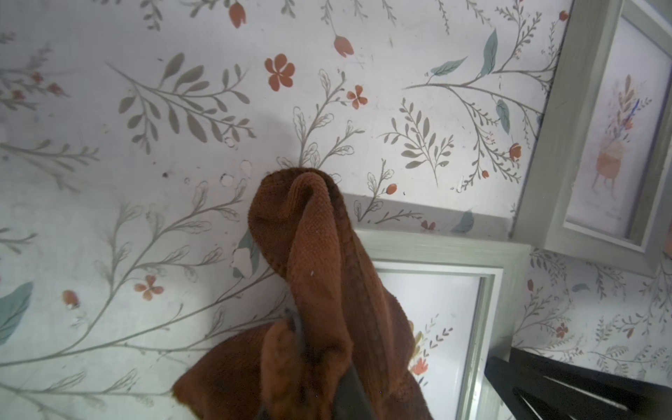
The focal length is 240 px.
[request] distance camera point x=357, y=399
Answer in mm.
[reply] Approximately 62mm.
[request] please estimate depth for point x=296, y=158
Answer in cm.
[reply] Somewhere near 13.5cm.
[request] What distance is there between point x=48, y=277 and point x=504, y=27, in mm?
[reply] About 303mm apart.
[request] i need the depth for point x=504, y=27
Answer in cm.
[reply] Maybe 16.4cm.
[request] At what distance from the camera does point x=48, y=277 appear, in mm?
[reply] Maybe 111mm.
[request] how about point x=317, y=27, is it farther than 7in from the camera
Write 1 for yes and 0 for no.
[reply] 0
